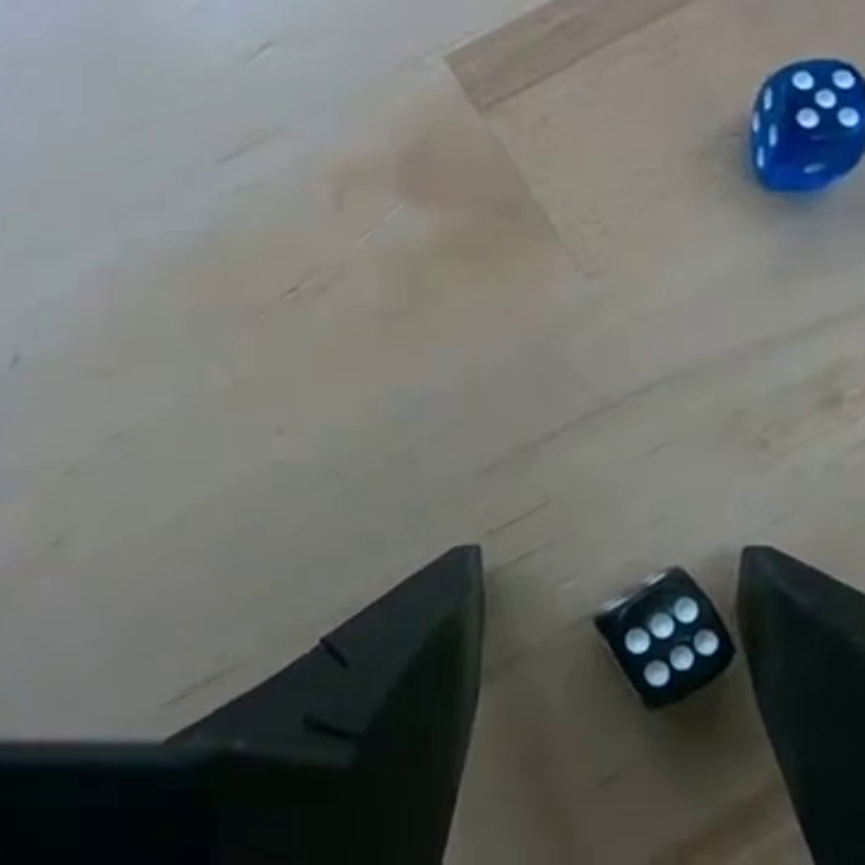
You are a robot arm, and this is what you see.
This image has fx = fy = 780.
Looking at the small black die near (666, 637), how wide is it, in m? ~0.014 m
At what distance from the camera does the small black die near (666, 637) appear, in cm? ~9.8 cm
